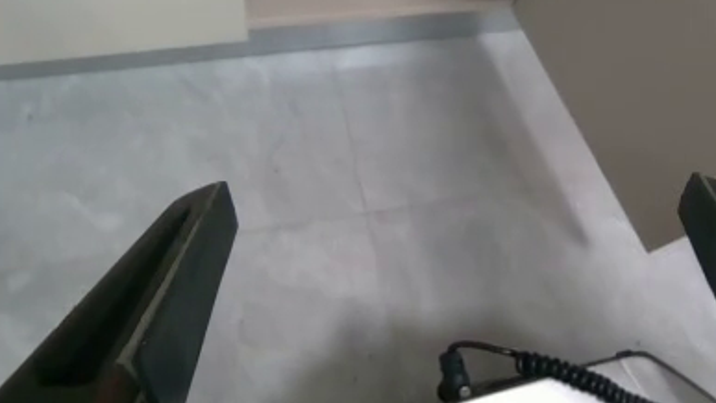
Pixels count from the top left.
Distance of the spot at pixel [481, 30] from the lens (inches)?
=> 37.7 in
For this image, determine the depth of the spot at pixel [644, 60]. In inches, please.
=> 25.2 in
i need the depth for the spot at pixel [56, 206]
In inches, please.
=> 31.0 in
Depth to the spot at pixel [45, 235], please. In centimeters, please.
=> 77.3 cm
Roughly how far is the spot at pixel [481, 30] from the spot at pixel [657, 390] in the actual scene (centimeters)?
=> 61.7 cm
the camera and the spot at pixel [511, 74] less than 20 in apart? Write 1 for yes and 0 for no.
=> 0
